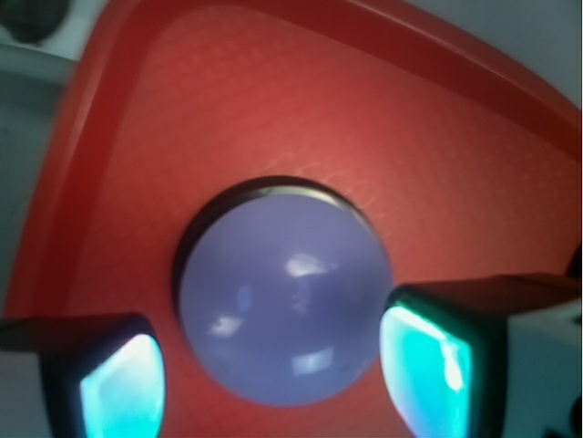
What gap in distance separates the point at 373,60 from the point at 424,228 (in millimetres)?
74

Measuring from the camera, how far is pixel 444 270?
130mm

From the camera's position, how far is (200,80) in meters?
0.116

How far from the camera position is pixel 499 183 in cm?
13.1

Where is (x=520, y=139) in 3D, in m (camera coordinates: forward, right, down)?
(0.131, 0.114, -0.039)

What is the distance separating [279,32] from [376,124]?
0.054 meters

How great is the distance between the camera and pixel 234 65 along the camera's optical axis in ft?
0.384

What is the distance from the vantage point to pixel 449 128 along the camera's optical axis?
12.7 centimetres

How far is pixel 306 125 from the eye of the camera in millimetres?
121

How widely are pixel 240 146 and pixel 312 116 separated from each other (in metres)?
0.032

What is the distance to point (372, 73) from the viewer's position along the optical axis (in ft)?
0.402

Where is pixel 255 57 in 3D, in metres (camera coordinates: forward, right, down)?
(0.118, -0.009, -0.066)

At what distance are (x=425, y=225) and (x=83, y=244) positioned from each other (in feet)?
0.463

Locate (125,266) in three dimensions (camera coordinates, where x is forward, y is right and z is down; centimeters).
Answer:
(11.7, -6.0, 1.7)

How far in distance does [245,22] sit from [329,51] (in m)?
0.036

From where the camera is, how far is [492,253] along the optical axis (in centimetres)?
13.2

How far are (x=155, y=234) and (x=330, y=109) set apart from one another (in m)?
0.086

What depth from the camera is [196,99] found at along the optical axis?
0.116 m
